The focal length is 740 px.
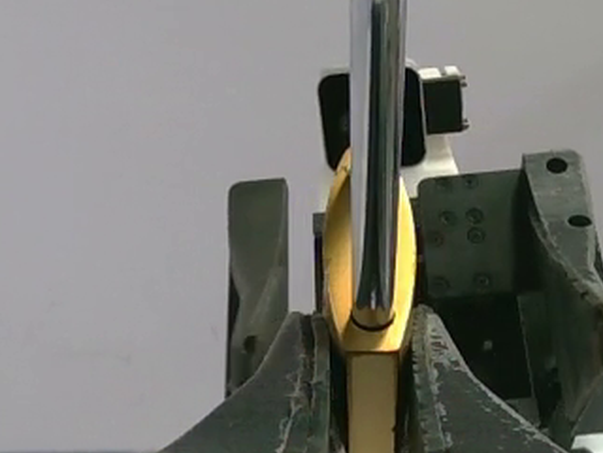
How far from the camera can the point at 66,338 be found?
30.97 inches

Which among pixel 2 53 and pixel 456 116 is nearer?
pixel 456 116

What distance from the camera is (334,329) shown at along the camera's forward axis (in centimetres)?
12.1

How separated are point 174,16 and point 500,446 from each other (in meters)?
0.70

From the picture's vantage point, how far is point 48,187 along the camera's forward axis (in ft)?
2.51

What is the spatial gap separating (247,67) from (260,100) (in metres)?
0.03

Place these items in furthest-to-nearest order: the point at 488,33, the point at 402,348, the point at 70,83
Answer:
1. the point at 70,83
2. the point at 488,33
3. the point at 402,348

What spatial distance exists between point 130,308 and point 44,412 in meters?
0.15

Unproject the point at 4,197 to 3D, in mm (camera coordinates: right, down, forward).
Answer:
(-295, -29, 772)

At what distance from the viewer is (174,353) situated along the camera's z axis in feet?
2.54

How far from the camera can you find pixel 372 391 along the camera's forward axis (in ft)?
0.39

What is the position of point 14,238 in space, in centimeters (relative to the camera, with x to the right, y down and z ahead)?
(-28.9, 1.3, 77.7)

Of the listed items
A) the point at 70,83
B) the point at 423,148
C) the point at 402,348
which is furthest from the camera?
the point at 70,83

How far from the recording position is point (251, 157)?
734mm

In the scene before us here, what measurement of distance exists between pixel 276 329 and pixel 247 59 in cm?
54.7

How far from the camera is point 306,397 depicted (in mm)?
98

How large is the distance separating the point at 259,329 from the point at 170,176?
56.6 centimetres

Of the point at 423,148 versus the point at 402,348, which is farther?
the point at 423,148

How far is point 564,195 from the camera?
0.24 m

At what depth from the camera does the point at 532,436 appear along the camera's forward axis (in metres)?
0.08

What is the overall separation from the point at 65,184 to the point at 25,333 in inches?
6.42

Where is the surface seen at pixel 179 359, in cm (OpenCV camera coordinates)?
(-12.3, 13.7, 77.4)

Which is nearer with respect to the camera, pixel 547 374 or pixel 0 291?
pixel 547 374
